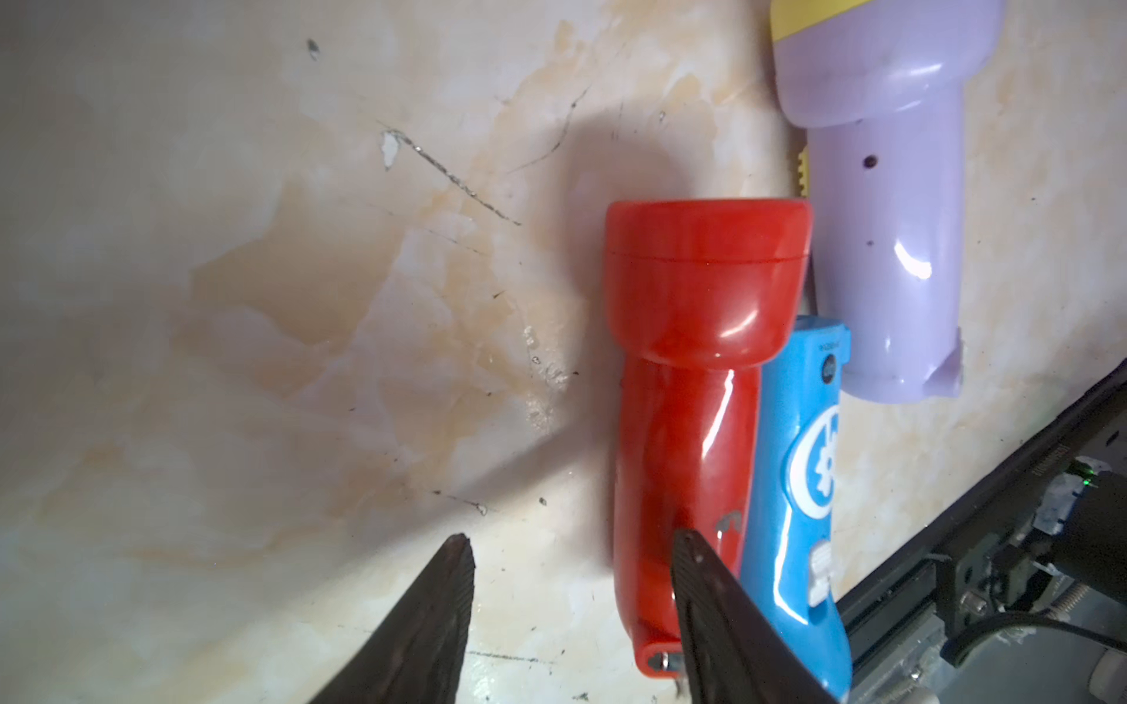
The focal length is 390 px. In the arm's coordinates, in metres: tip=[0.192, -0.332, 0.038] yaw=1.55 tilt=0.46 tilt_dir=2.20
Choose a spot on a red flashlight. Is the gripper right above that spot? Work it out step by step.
Red flashlight: pixel (706, 262)
Going straight down, the gripper lands at: (535, 496)
Error right in the image ≈ 0.023 m
Error up in the image ≈ 0.066 m
Image right, in the arm's axes = (cos(yaw), sin(yaw)) = (cos(1.55), sin(1.55)) = (0.021, 1.000)
Image up, in the arm's axes = (-sin(yaw), cos(yaw)) = (-1.000, 0.021)
Move = error right × image right + error up × image up = 0.023 × (0.021, 1.000) + 0.066 × (-1.000, 0.021) = (-0.066, 0.024) m
Goal = tip + move = (0.192, -0.332) + (-0.066, 0.024) = (0.126, -0.308) m
Length of the move = √((-0.066)² + 0.024²) = 0.070 m
Lined up (within 0.02 m)? 0.070 ≥ 0.02, so no
